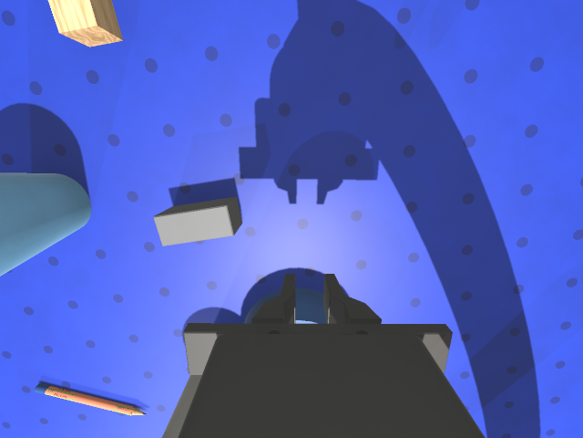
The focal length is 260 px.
I'd like to know the distance between the cube at 86,21 and the pen at 87,400.

35.2 centimeters

how far between the block at 199,221 and point 80,373

24.2 centimeters

For this image, determine the depth of the cup at 37,213.

17.6 centimeters

How far away does point 252,239 sit from the point where this was shot?

23.6 centimeters

Looking at this photo, what's the depth of the cube at 86,21?

16.9 centimeters

Say how far point 415,185 is from the cup at 37,213.

27.7 centimeters

Tell me the distance from the viewpoint to the block at 199,221.

19.7 centimeters

